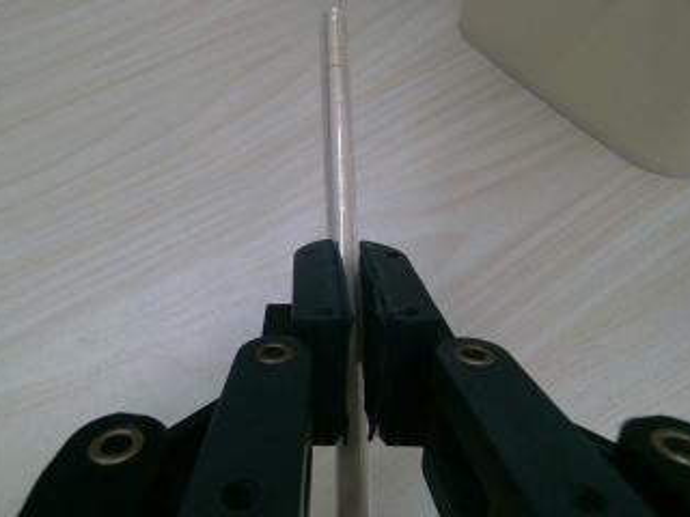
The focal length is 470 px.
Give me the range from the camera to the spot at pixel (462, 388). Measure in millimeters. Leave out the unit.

67

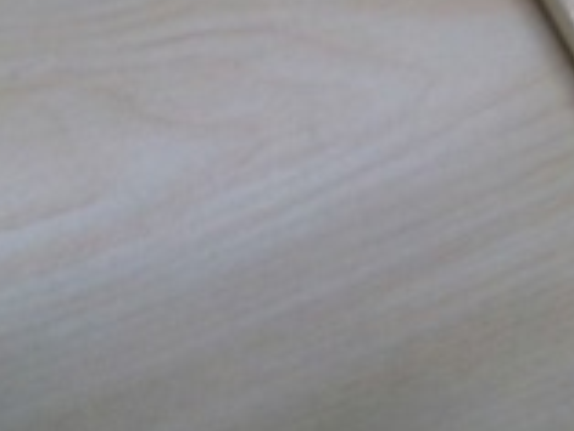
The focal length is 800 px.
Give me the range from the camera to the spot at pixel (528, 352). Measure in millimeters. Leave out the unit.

138

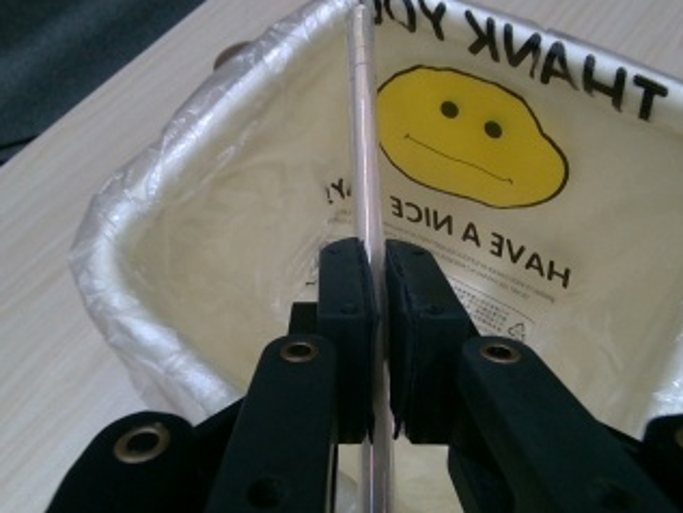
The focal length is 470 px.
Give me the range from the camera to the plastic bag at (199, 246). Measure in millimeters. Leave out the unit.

185

